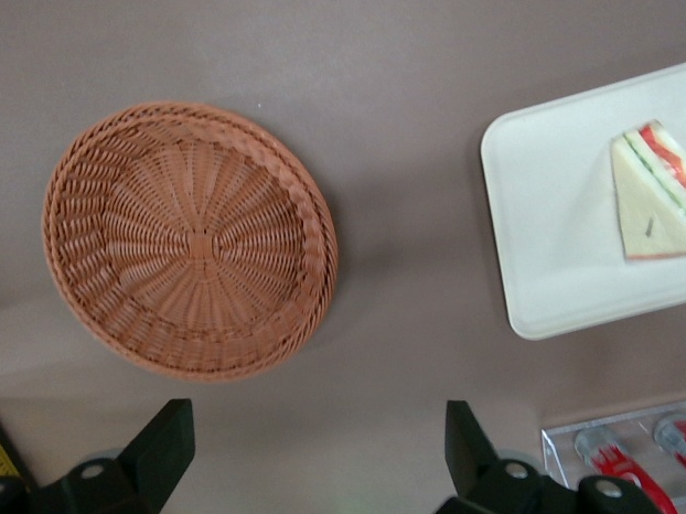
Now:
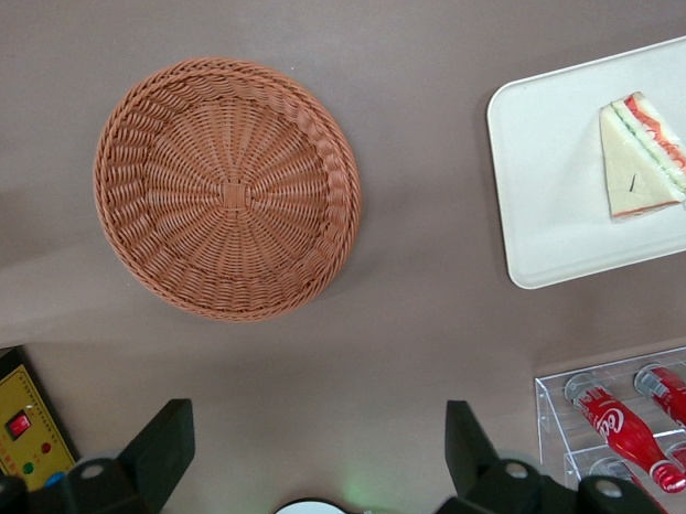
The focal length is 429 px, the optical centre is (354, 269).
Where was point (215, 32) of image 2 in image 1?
[172, 69]
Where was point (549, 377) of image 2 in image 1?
[557, 431]
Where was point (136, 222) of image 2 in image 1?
[95, 276]
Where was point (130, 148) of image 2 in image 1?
[83, 199]
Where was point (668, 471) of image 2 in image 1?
out of view
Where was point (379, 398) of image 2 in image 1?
[371, 452]
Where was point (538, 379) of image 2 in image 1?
[545, 432]
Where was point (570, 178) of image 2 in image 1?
[578, 217]
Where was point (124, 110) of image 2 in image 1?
[70, 162]
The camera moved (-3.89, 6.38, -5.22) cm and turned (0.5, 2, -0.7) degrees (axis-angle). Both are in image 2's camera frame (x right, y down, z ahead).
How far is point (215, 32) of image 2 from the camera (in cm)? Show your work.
Same point in image 1: (172, 69)
Lens distortion: small
Corrected for the turn = (172, 69) rotated by (-0.5, -2, 0.7) degrees = (157, 68)
Shift in x = 157 − 215 = -58 px
Pixels from centre = 157 − 354 = -197 px
Depth = (focal length × move right − pixels from centre × move ahead) ÷ shift = (429 × (-3.89) − (-197) × (-5.22)) ÷ (-58) = (-1668.81 − 1028.34) ÷ (-58) = -2697.15 ÷ (-58) = 46.5 cm
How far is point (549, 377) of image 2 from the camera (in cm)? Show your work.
Same point in image 1: (557, 431)
Lens distortion: small
Corrected for the turn = (557, 431) rotated by (-0.5, -2, 0.7) degrees = (538, 435)
Shift in y = 435 − 377 = 58 px
Pixels from centre = 435 − 269 = 166 px
Depth = (focal length × move down − pixels from centre × move ahead) ÷ shift = (429 × 6.38 − 166 × (-5.22)) ÷ 58 = (2737.02 − (-866.52)) ÷ 58 = 3603.54 ÷ 58 = 62.1 cm
